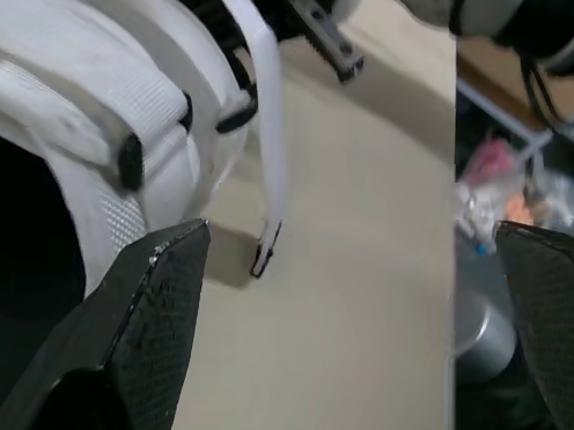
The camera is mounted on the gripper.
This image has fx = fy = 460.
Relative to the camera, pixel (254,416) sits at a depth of 15 centimeters.
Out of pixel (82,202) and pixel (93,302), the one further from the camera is pixel (82,202).
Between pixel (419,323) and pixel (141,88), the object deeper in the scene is pixel (419,323).
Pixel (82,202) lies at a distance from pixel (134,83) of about 3 centimeters.
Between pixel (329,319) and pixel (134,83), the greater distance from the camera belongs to pixel (329,319).
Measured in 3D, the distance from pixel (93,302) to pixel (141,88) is 6 centimeters.
